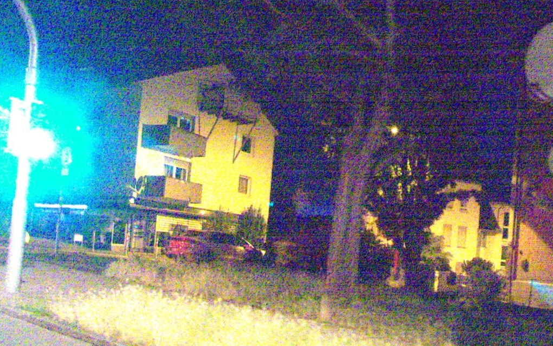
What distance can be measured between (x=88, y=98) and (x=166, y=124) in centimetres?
553

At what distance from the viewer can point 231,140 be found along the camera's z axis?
3643 cm

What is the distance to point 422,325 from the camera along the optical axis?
9.49m

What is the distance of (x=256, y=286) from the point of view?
1240 cm

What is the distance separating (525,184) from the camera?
20810 millimetres

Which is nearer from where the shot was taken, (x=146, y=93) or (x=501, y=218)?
(x=146, y=93)

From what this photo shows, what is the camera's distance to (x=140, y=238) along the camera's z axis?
107ft

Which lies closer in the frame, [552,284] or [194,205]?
[552,284]

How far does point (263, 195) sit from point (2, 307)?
30.1 metres

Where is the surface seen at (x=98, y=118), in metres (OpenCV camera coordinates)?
(-10.13, -2.87, 34.43)

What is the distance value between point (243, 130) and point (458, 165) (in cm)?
1965

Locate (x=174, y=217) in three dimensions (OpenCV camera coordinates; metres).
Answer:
(-5.88, 2.62, 33.05)

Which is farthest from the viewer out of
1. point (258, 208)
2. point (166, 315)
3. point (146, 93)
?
point (258, 208)

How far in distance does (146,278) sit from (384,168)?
6.04m

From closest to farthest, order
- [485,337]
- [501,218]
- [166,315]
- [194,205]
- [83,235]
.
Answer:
[166,315]
[485,337]
[83,235]
[194,205]
[501,218]

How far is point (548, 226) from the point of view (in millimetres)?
18999

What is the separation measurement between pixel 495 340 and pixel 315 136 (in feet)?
49.6

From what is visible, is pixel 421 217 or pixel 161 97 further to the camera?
pixel 161 97

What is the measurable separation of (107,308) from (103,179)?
26027 millimetres

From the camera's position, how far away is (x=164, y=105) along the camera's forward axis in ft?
107

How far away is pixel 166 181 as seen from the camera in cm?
3075

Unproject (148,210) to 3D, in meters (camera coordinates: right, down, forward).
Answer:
(-7.15, 2.16, 32.36)

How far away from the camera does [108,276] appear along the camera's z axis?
44.2ft
